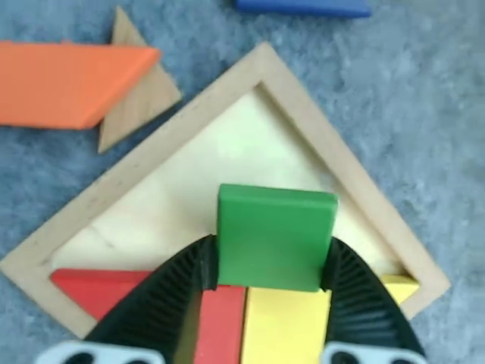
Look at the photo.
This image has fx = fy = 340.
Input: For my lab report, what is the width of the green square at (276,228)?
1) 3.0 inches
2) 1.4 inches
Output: 2) 1.4 inches
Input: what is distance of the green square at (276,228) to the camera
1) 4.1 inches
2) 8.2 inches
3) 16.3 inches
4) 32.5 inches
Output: 1) 4.1 inches
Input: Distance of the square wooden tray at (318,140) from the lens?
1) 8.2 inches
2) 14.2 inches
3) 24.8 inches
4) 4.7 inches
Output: 4) 4.7 inches
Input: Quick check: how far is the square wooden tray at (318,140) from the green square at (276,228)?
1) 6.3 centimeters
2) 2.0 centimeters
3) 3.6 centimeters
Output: 3) 3.6 centimeters
